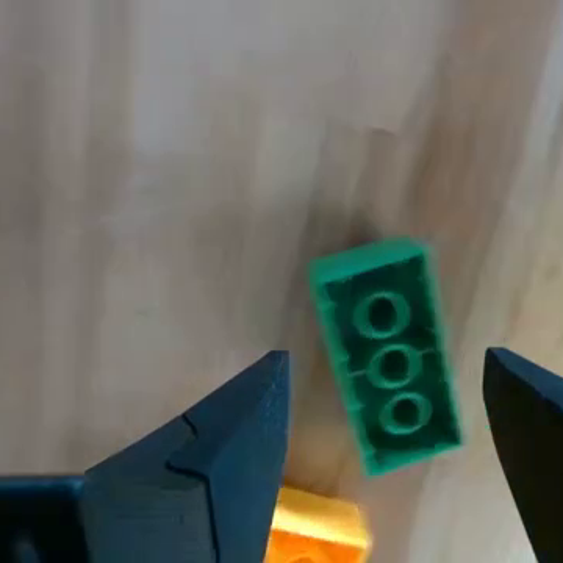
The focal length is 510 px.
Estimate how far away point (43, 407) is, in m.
0.15
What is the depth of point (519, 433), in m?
0.09
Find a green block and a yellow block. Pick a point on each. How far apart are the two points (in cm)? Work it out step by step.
Green block: at (388, 383), depth ≈ 14.3 cm
Yellow block: at (322, 526), depth ≈ 15.7 cm
Gap across the image ≈ 5.1 cm
Depth gap = 15.7 − 14.3 = 1.4 cm
Distance = √(gap across the image² + depth gap²) = √(5.1² + 1.4²) = 5.3 cm
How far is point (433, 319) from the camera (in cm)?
14.4
